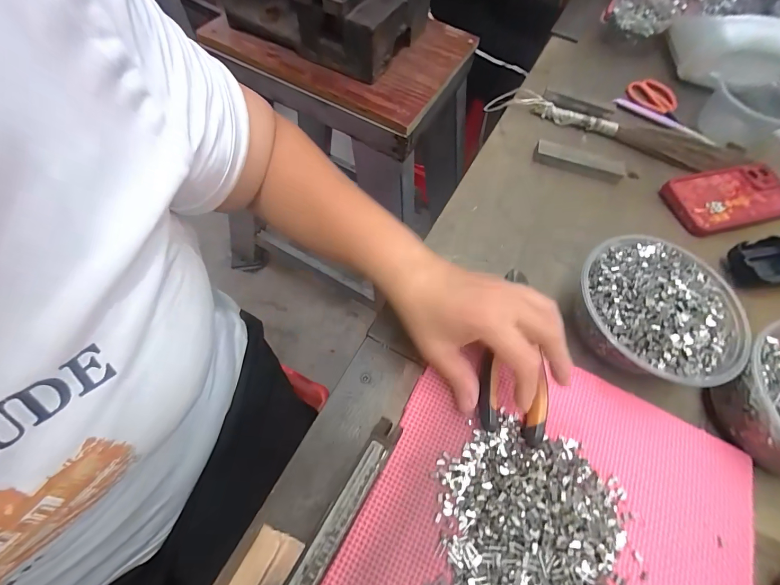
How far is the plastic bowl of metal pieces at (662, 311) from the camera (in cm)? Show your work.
Opposite edges: (573, 313), (746, 313)
True size ≈ 15.1 cm
Size in the image = 746 - 573 = 173 px
Focal length ≈ 330 px
Distance from the camera = focal length × true size / size in the image = 330 × 15.1 / 173 = 28.8 cm
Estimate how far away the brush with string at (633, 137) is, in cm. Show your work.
Opposite edges: (497, 100), (735, 165)
True size ≈ 33.8 cm
Size in the image = √((735 - 497)² + (165 - 100)²) = 247 px
Distance from the camera = focal length × true size / size in the image = 330 × 33.8 / 247 = 45.2 cm
